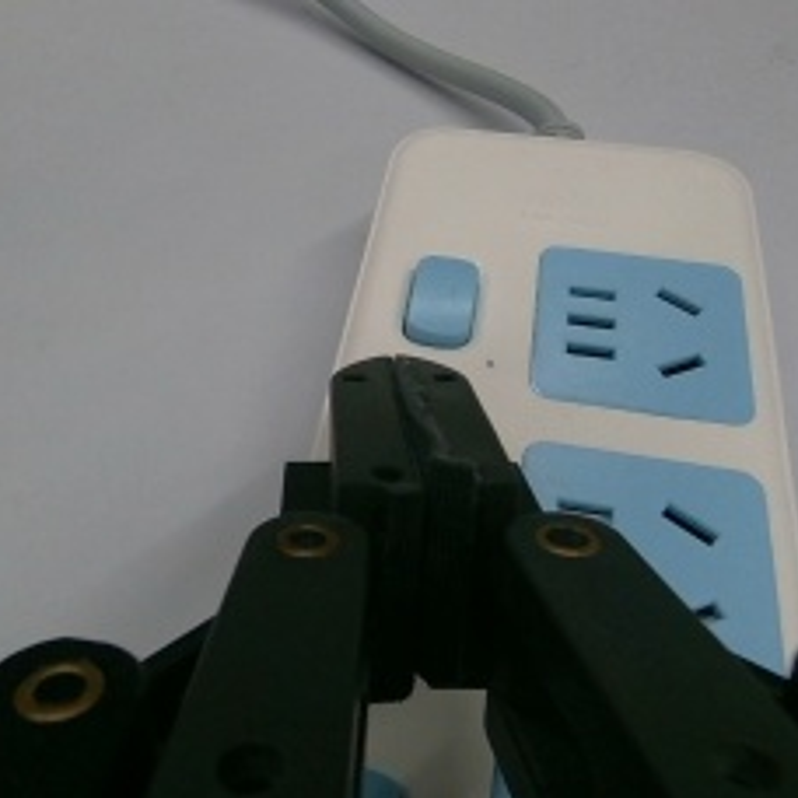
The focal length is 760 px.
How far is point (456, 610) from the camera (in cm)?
7.9
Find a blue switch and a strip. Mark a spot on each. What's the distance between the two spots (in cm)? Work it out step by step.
Blue switch: pixel (442, 302), depth ~ 12.9 cm
Strip: pixel (575, 211), depth ~ 14.3 cm
Gap in the image plane ~ 3.3 cm
Depth gap = 14.3 - 12.9 = 1.4 cm
Straight-line distance = sqrt(gap in the image plane**2 + depth gap**2) = sqrt(3.3**2 + 1.4**2) = 3.6 cm
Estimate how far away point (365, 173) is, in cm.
19.5
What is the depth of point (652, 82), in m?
0.211
